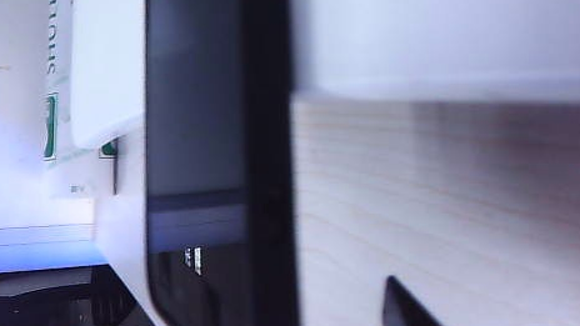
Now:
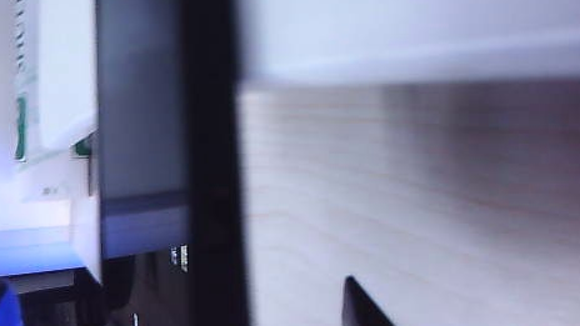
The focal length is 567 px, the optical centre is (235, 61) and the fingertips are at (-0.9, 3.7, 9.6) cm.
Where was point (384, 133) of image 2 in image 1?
[415, 143]
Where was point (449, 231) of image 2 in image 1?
[479, 238]
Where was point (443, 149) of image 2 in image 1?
[473, 160]
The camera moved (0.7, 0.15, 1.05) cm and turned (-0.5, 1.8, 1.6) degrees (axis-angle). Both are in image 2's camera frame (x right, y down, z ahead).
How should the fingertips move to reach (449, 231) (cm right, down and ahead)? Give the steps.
Match in image 1: (479, 238)
Lens distortion: small
Without the rotation = (479, 238) rotated by (0.5, -1.8, -1.6) degrees = (462, 224)
Disparity in x = 462 - 449 = 13 px
Pixels from centre = 462 - 235 = 227 px
Depth = (focal length · move right - pixels from centre · move ahead) / disparity = (567 · 0.7 - 227 · 1.05) / 13 = (396.9 - 238.35) / 13 = 158.55 / 13 = 12.2 cm
Right of the camera = (x - centre x) · depth / focal length = (449 - 235) · 12.2 / 567 = 4.6 cm
Down from the camera = (y - centre y) · depth / focal length = (231 - 61) · 12.2 / 567 = 3.7 cm
Offset = (right, down, depth) - fingertips = (4.6, 3.7, 12.2) - (-0.9, 3.7, 9.6) = (5.5, 0.0, 2.6) cm
Would closing now pinch that exact spot? no
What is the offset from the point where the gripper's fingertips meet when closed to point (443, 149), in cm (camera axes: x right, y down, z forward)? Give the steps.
Match in image 1: (473, 160)
Lens distortion: small
Without the rotation = (473, 160) rotated by (0.5, -1.8, -1.6) degrees = (455, 147)
Disparity in x = 455 - 443 = 12 px
Pixels from centre = 455 - 235 = 220 px
Depth = (focal length · move right - pixels from centre · move ahead) / disparity = (567 · 0.7 - 220 · 1.05) / 12 = (396.9 - 231) / 12 = 165.9 / 12 = 13.8 cm
Right of the camera = (x - centre x) · depth / focal length = (443 - 235) · 13.8 / 567 = 5.1 cm
Down from the camera = (y - centre y) · depth / focal length = (149 - 61) · 13.8 / 567 = 2.1 cm
Offset = (right, down, depth) - fingertips = (5.1, 2.1, 13.8) - (-0.9, 3.7, 9.6) = (6.0, -1.6, 4.2) cm
Would closing now pinch that exact spot? no
